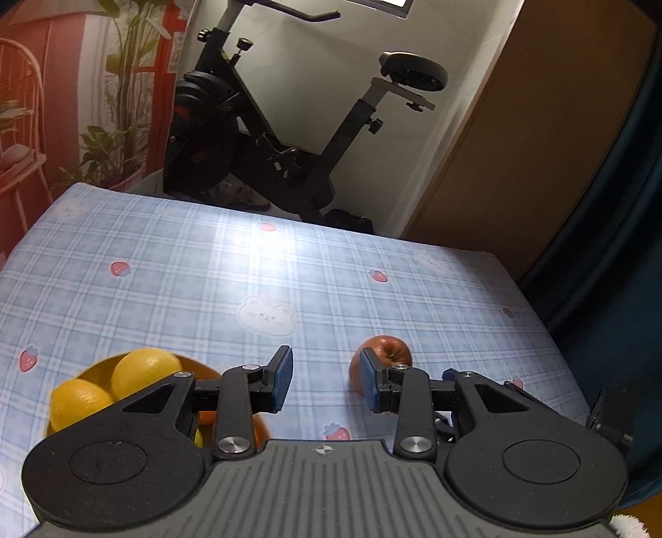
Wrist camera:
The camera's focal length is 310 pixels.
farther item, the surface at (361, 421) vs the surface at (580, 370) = surface at (580, 370)
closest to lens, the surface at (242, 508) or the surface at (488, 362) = surface at (242, 508)
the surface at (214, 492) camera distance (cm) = 4.4
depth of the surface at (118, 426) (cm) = 5.6
